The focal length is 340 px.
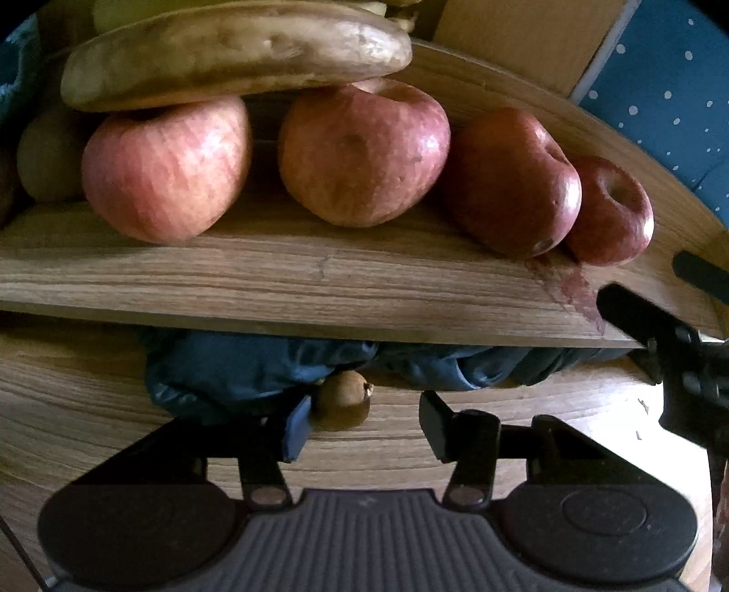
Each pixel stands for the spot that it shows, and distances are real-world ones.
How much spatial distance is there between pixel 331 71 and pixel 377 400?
0.492ft

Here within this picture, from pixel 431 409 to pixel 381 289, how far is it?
48 millimetres

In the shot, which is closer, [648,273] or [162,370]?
[162,370]

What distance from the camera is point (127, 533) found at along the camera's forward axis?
0.04 m

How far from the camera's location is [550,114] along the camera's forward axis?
140mm

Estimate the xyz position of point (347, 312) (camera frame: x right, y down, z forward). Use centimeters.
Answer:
(-0.7, -0.1, 12.0)

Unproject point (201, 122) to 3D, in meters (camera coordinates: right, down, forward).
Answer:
(-0.050, -0.058, 0.080)

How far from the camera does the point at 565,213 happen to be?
121 mm

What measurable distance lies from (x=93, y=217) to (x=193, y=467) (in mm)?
121

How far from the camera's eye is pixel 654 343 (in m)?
0.09

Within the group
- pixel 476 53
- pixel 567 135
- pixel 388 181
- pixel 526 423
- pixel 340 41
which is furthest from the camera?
pixel 526 423

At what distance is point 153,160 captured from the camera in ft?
0.25

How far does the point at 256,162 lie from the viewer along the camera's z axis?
5.48 inches

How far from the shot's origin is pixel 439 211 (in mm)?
154

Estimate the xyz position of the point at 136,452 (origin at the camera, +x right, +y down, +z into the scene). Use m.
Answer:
(-0.058, 0.035, 0.066)

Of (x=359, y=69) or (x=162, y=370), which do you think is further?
(x=162, y=370)

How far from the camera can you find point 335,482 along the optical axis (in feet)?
0.49

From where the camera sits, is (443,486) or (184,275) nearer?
(184,275)

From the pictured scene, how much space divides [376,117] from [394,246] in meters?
0.06

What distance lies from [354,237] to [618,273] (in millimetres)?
179

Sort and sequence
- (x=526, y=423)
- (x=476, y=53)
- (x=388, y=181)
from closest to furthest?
(x=388, y=181)
(x=476, y=53)
(x=526, y=423)

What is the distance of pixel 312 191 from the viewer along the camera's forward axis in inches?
4.43

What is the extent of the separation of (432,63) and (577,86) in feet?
0.33
